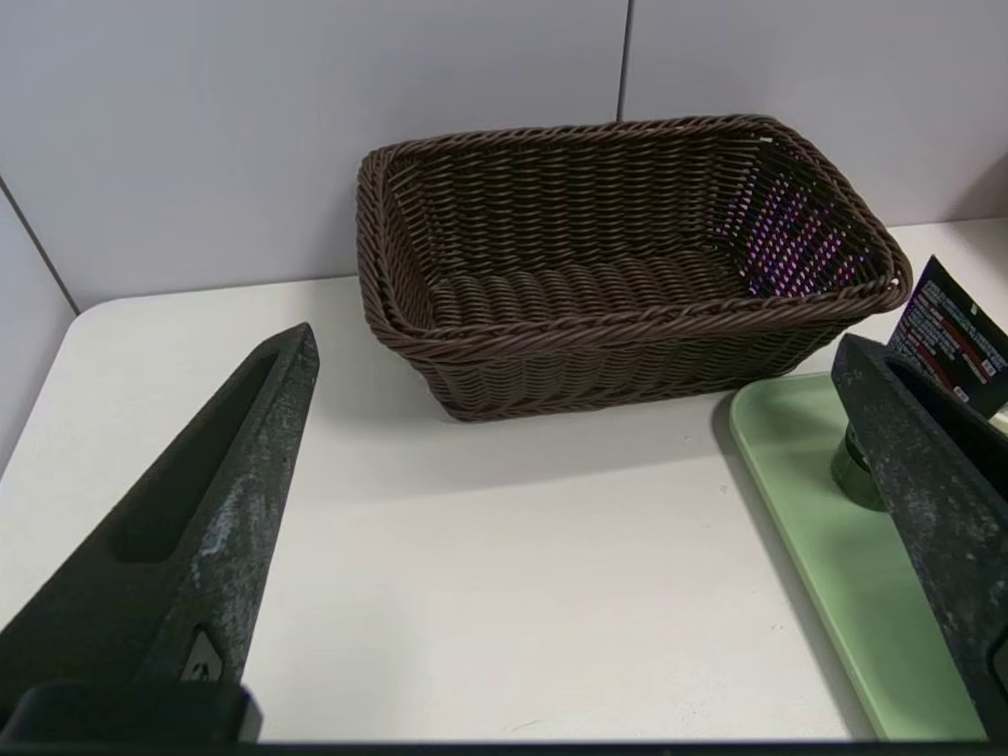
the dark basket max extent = 296 millimetres
